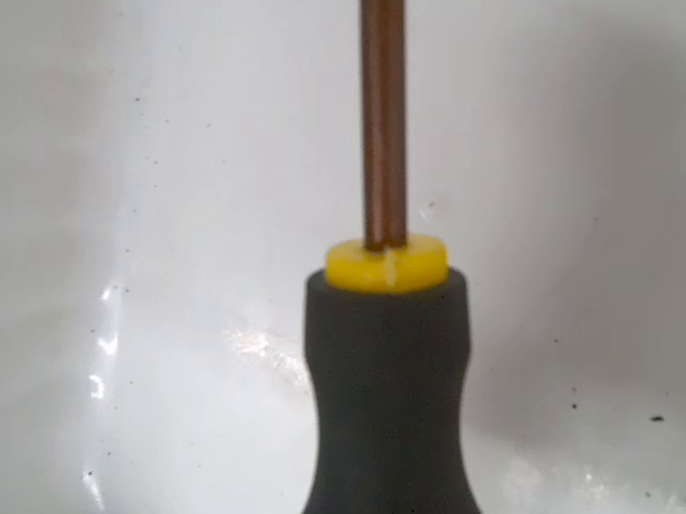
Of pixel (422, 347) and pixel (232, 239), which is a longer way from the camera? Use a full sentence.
In terms of distance to the camera, between pixel (422, 347) and pixel (232, 239) the larger belongs to pixel (232, 239).

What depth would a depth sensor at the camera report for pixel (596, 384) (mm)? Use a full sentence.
Looking through the camera, pixel (596, 384) is about 133 millimeters away.

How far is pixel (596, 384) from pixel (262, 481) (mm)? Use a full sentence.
The distance separating pixel (596, 384) and pixel (262, 481) is roughly 77 millimeters.

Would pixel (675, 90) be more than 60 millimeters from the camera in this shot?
yes

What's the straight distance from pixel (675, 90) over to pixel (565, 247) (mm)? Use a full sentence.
Pixel (565, 247) lies at a distance from pixel (675, 90) of about 34 millimeters.

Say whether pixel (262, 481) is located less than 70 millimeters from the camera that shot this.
no

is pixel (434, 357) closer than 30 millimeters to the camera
no

